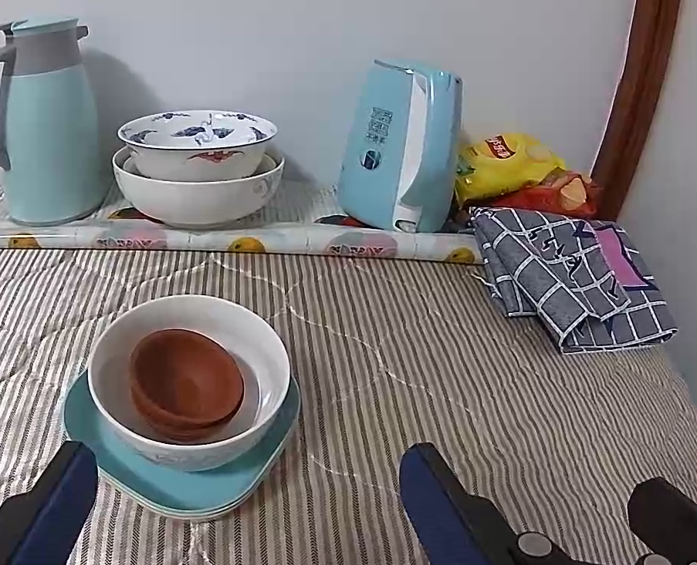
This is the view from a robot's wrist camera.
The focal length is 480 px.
How far away does the surface at (362, 558) sit from the point where this was shot (inches)? Digits only.
10.3
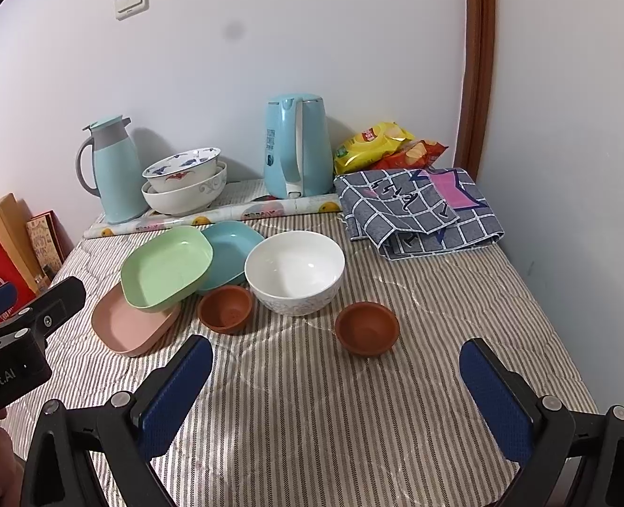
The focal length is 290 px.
How far away does the surface at (414, 452) sit from the point where this was shot (inches)? Digits only.
8.5
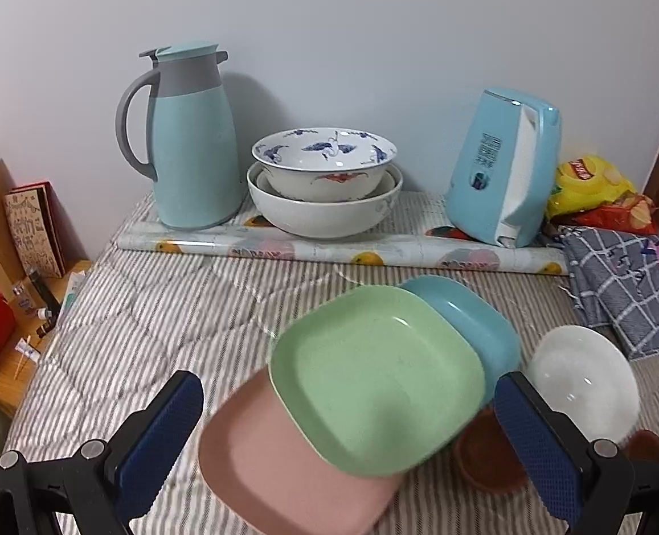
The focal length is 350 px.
How far away does the surface at (118, 328) sit from the point where this was shot (inches)? Digits only.
12.9
